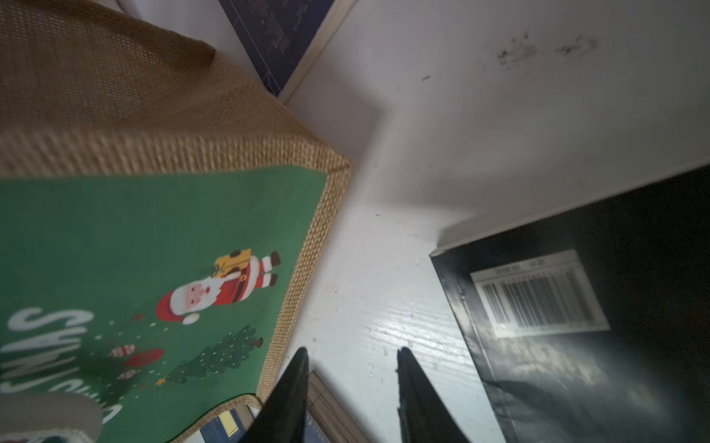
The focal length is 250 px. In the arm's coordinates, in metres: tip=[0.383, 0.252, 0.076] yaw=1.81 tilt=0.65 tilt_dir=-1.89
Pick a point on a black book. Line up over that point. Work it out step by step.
Black book: at (577, 344)
Where the gripper would land: (411, 298)
Offset right in the image ≈ 0.071 m
Offset up in the image ≈ 0.005 m, after correcting for the viewing angle (in raw pixels, the point is below the landing spot)
Image right, in the arm's axes = (cos(yaw), sin(yaw)) = (cos(1.81), sin(1.81)) = (-0.237, 0.972)
Image up, in the arm's axes = (-sin(yaw), cos(yaw)) = (-0.972, -0.237)
Move = offset right × image right + offset up × image up = 0.071 × (-0.237, 0.972) + 0.005 × (-0.972, -0.237) = (-0.022, 0.068) m
Goal = tip + move = (0.383, 0.252) + (-0.022, 0.068) = (0.361, 0.320) m
Length of the move = √((-0.022)² + 0.068²) = 0.071 m
Lined up already (within 0.02 m)? 0.071 ≥ 0.02, so no
